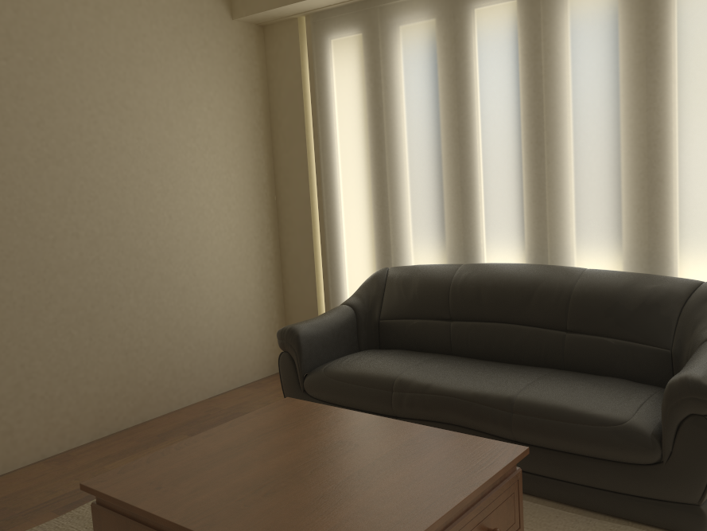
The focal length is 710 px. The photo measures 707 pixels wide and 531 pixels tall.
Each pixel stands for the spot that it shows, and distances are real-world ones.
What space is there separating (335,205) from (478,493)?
300 cm

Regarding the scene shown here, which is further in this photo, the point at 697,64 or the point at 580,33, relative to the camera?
the point at 580,33

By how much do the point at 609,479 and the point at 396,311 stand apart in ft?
5.41

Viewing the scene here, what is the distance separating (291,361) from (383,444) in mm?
1445

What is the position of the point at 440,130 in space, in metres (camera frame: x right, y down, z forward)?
(0.54, -0.83, 4.35)

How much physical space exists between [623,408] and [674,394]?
0.94 feet

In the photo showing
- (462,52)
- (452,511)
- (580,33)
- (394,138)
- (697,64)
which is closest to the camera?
(452,511)

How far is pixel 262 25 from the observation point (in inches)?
202

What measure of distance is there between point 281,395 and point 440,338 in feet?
4.52

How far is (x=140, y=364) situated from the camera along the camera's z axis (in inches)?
175

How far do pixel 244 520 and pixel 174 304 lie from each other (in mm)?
2709

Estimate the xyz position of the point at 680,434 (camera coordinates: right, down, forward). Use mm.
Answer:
(1257, 648, 2723)

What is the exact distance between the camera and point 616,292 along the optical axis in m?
3.45

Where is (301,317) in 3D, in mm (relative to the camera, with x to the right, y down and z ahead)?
(-392, 391, 5350)

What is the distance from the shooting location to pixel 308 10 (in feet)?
15.8

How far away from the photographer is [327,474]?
240 centimetres

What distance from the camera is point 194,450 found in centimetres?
269

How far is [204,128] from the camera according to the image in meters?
4.79

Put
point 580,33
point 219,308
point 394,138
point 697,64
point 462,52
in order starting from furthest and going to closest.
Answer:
point 219,308 → point 394,138 → point 462,52 → point 580,33 → point 697,64

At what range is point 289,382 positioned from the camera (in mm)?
4019

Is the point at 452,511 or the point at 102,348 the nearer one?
the point at 452,511

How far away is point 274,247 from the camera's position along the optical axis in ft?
17.6

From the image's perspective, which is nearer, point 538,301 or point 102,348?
point 538,301
